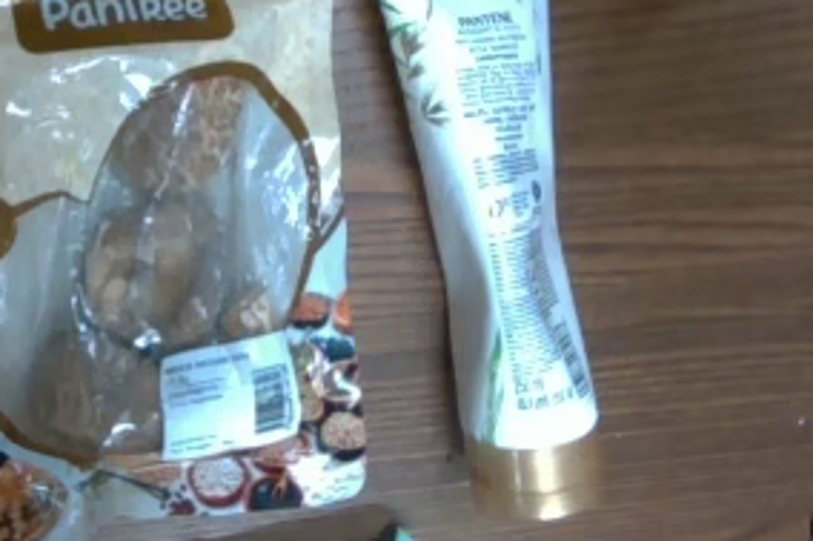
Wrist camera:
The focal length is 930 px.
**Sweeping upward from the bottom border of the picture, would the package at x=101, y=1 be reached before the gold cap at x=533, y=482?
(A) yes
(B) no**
(B)

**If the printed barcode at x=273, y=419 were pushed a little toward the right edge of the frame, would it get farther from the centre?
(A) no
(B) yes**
(A)

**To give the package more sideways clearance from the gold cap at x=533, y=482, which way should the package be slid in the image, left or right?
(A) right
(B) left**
(B)

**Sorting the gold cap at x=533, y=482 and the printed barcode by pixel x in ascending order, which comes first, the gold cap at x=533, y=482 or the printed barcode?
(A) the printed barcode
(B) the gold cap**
(A)

